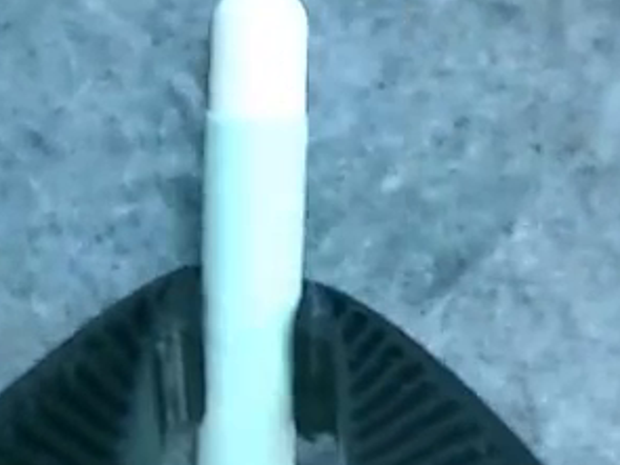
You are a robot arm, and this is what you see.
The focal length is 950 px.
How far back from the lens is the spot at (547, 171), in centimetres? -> 12.1
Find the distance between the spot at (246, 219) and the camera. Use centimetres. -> 11.6
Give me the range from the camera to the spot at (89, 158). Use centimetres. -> 11.8
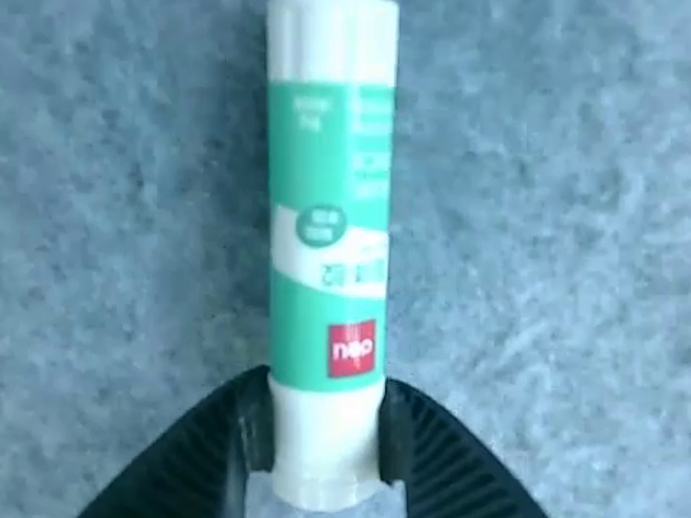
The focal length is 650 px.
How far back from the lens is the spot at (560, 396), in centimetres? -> 13.7
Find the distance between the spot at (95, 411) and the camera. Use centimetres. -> 13.8
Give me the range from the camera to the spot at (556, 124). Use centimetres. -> 11.9
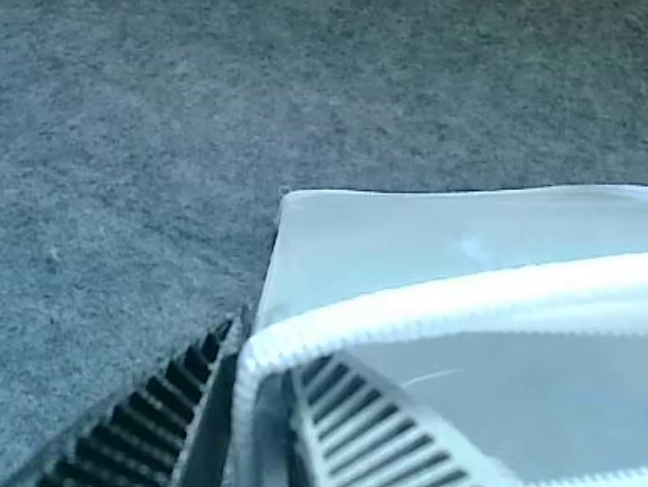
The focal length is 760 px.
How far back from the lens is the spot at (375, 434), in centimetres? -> 10.3
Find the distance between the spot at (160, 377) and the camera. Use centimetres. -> 11.5
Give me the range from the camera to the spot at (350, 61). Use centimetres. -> 37.1
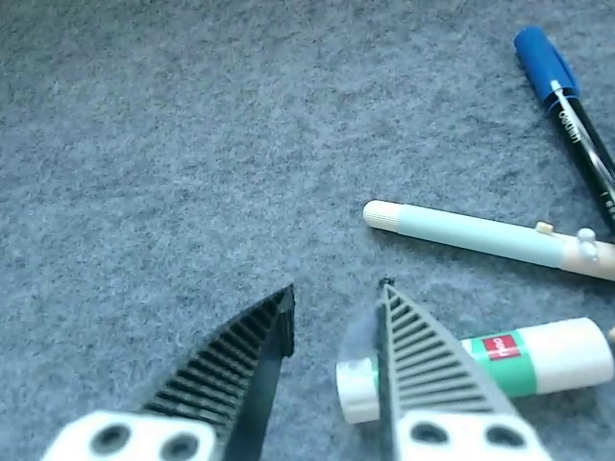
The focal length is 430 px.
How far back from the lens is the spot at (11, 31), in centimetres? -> 27.8
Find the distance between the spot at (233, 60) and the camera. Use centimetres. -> 22.5
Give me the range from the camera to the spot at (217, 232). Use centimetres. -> 18.5
